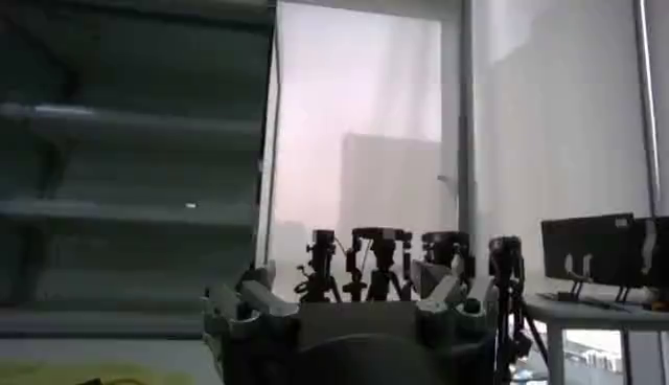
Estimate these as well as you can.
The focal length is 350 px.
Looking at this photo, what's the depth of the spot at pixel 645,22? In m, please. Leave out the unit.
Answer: 2.19
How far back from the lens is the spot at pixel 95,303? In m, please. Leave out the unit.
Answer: 1.33
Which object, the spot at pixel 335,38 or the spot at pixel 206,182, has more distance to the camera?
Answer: spot at pixel 335,38
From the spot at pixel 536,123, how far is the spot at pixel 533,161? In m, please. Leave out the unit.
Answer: 0.24
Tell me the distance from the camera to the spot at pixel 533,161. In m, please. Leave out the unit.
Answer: 2.04
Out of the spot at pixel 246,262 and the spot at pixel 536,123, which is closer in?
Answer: spot at pixel 246,262
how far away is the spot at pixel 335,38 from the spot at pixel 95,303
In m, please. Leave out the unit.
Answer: 1.75
